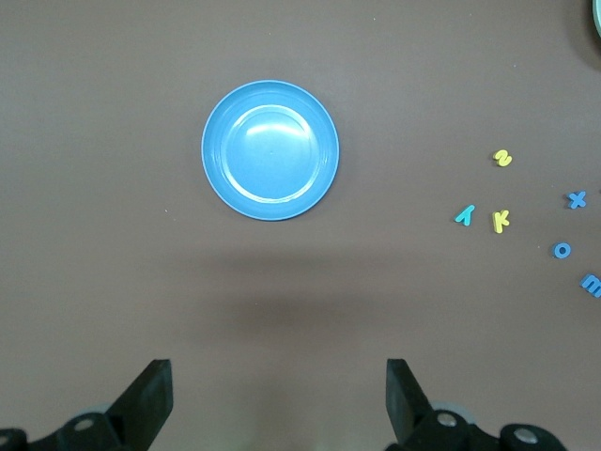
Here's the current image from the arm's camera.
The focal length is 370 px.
Does the blue plate at 270,150 lie left or right of the jaws?
left
Distance from the jaw tips to the blue plate at 270,150 along the approach axis in cm? No need to be exact.
39 centimeters
What vertical correction in the tool frame aligns the tool tip with the blue plate at 270,150 in cm? No need to be exact.
up by 15 centimeters
